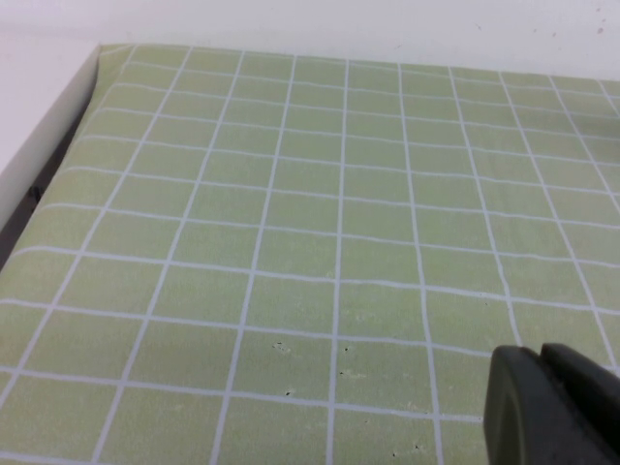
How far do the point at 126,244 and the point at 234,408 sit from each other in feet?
0.479

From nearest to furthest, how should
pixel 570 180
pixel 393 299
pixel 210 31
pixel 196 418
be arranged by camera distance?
pixel 196 418 → pixel 393 299 → pixel 570 180 → pixel 210 31

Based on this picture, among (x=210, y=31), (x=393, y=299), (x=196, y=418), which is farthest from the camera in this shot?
(x=210, y=31)

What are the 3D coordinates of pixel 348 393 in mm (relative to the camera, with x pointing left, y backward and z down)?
(-23, -316, 83)

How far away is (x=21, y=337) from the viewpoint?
0.326 metres

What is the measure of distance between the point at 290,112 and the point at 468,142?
164 millimetres

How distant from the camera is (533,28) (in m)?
0.618

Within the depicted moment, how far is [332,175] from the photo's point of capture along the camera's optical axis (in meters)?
0.471

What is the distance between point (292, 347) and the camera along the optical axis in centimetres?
33.7

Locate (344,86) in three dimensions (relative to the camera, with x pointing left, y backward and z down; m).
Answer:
(-0.038, -0.591, -0.155)

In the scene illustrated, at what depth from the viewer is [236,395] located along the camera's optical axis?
12.18 inches

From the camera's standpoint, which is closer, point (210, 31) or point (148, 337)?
point (148, 337)

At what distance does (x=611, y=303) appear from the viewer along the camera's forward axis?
387 mm

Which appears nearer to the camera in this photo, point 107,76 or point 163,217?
point 163,217

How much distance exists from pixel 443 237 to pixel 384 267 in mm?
59

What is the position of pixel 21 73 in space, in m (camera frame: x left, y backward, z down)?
(0.258, -0.536, -0.152)

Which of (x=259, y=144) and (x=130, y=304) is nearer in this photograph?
(x=130, y=304)

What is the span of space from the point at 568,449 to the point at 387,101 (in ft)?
1.731

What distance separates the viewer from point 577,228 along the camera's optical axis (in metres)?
0.445

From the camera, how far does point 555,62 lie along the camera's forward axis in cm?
64.1

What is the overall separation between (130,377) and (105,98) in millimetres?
314

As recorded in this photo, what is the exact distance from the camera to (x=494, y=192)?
1.550 ft

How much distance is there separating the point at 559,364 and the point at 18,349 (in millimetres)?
299
